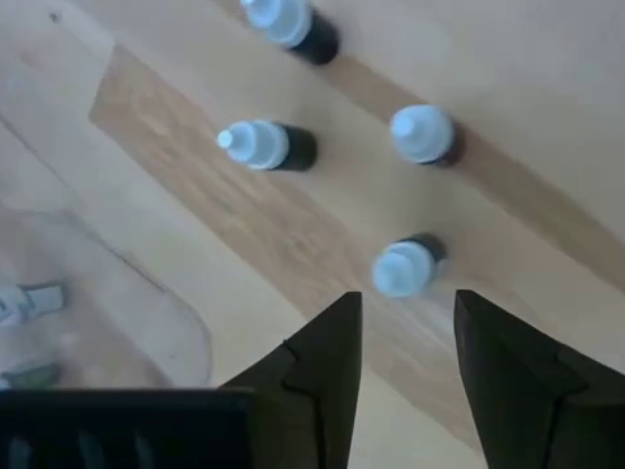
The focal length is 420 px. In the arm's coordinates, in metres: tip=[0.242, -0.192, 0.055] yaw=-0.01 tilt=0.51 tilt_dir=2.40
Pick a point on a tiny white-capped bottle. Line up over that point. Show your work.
Tiny white-capped bottle: pixel (426, 137)
Going straight down, the gripper lands at: (459, 284)
Error right in the image ≈ -0.001 m
Error up in the image ≈ 0.050 m
Image right, in the arm's axes = (cos(yaw), sin(yaw)) = (cos(-0.01), sin(-0.01)) = (1.000, -0.010)
Image up, in the arm's axes = (-sin(yaw), cos(yaw)) = (0.010, 1.000)
Move = error right × image right + error up × image up = -0.001 × (1.000, -0.010) + 0.050 × (0.010, 1.000) = (-0.001, 0.050) m
New position = tip + move = (0.242, -0.192) + (-0.001, 0.050) = (0.241, -0.142) m
Length of the move = √((-0.001)² + 0.050²) = 0.050 m
Lined up already (within 0.02 m)? 0.050 ≥ 0.02, so no
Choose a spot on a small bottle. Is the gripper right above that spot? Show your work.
Small bottle: pixel (270, 145)
Going straight down, the gripper lands at: (459, 284)
Error right in the image ≈ -0.061 m
Error up in the image ≈ 0.052 m
Image right, in the arm's axes = (cos(yaw), sin(yaw)) = (cos(-0.01), sin(-0.01)) = (1.000, -0.010)
Image up, in the arm's axes = (-sin(yaw), cos(yaw)) = (0.010, 1.000)
Move = error right × image right + error up × image up = -0.061 × (1.000, -0.010) + 0.052 × (0.010, 1.000) = (-0.060, 0.053) m
New position = tip + move = (0.242, -0.192) + (-0.060, 0.053) = (0.182, -0.139) m
Length of the move = √((-0.060)² + 0.053²) = 0.080 m
Lined up (within 0.02 m)? 0.080 ≥ 0.02, so no
